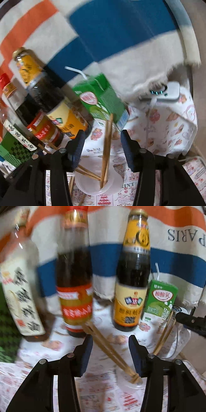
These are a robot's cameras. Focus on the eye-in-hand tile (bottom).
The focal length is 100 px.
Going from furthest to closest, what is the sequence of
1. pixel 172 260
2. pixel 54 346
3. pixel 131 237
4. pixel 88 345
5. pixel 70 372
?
pixel 172 260, pixel 54 346, pixel 131 237, pixel 88 345, pixel 70 372

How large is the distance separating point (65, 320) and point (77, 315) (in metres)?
0.032

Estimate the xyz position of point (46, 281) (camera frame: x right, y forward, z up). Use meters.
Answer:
(-0.101, 0.146, 0.048)

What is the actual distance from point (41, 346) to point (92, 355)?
0.107m

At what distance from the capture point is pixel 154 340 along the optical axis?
0.220 metres

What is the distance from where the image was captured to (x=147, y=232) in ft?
0.362

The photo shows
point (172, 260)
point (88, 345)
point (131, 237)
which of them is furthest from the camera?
point (172, 260)

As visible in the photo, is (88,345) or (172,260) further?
(172,260)

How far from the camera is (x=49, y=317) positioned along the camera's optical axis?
0.195m

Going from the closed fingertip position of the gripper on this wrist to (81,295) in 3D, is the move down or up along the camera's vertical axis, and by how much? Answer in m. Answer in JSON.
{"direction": "up", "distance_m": 0.059}

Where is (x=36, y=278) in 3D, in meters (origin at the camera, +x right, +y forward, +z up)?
(-0.117, 0.134, 0.053)

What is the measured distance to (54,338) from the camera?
0.178 m

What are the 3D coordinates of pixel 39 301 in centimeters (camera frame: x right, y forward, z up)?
(-11.6, 15.0, 1.4)

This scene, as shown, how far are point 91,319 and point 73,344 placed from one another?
0.195 feet

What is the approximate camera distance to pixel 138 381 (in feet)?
0.462

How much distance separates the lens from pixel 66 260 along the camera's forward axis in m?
0.119

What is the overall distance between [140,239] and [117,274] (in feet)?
0.245

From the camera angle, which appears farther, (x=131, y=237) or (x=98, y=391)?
(x=98, y=391)

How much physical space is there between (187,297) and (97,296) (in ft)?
0.734

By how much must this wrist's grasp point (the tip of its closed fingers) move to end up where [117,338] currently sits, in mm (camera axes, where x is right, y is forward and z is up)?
(21, 58, -21)

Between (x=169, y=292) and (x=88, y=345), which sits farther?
(x=169, y=292)

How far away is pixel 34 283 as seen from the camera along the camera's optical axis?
13.0cm

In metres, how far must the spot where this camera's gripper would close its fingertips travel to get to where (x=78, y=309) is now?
0.065

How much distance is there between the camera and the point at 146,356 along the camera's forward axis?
0.072 meters

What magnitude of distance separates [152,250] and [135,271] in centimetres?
9.5

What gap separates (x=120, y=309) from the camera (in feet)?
0.596

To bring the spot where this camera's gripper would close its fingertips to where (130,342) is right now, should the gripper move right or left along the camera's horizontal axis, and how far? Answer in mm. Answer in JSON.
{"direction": "right", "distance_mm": 24}
